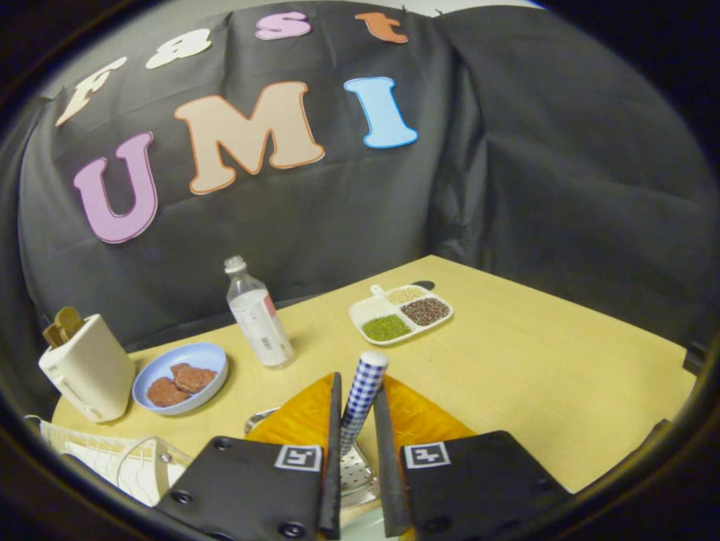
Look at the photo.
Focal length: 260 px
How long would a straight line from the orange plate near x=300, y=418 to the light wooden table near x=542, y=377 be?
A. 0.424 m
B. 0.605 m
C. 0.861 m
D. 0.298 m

D

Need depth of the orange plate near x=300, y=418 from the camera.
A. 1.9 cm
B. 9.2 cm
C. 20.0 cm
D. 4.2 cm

B

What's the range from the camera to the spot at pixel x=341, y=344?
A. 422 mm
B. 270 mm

A

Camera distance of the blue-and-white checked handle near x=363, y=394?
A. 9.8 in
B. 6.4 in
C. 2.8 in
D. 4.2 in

D

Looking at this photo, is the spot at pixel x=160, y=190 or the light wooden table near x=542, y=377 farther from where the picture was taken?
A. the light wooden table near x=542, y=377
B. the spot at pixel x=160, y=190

B

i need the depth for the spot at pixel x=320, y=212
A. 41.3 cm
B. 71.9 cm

B

